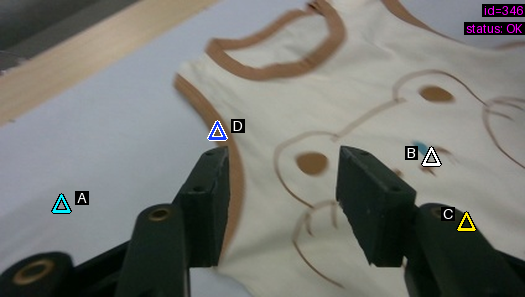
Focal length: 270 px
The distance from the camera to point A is 195 mm.
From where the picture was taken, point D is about 206 mm away.
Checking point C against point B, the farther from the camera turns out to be point B.
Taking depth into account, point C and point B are 134 mm apart.
